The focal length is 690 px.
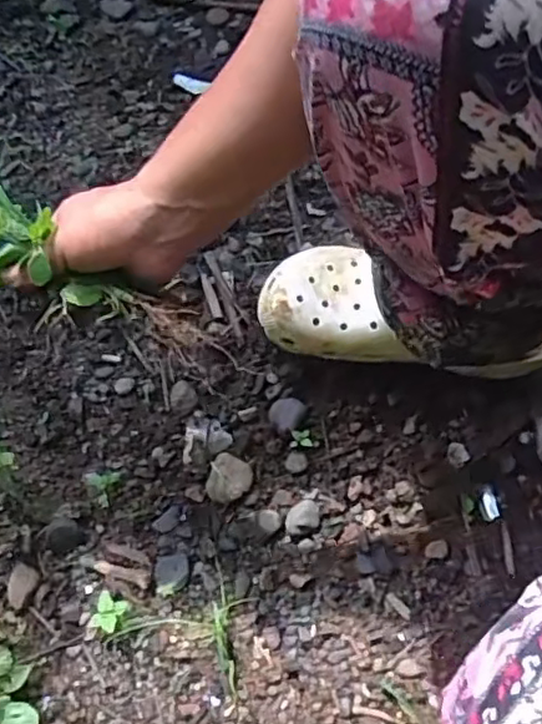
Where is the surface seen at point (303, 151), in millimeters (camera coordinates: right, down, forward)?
(18, -121, 403)

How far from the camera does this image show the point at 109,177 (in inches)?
29.88

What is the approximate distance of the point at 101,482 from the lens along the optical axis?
2.036ft

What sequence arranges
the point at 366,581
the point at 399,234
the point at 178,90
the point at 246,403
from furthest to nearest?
the point at 178,90 > the point at 246,403 > the point at 366,581 > the point at 399,234

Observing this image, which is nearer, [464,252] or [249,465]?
[464,252]

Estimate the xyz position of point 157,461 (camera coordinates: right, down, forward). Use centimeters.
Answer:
(-10.4, 9.2, 63.1)

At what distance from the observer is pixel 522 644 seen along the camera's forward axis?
28.8 cm

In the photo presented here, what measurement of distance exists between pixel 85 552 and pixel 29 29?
64.7 centimetres

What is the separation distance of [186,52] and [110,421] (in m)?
0.45

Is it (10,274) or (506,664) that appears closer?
(506,664)

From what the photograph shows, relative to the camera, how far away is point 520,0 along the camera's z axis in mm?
209

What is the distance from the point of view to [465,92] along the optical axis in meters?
0.23

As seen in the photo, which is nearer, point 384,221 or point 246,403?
point 384,221

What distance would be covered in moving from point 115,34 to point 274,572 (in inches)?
25.97

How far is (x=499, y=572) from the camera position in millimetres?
569

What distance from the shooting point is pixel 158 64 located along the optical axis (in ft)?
2.71

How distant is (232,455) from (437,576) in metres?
0.20

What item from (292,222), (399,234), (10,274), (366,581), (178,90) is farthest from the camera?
(178,90)

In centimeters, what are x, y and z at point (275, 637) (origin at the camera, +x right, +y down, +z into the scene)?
(0.4, 22.5, 55.7)

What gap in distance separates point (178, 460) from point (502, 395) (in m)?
0.30

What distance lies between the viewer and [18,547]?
1.926ft

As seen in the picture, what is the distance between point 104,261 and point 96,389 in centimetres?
26.0

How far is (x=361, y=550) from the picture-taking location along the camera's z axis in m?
0.59
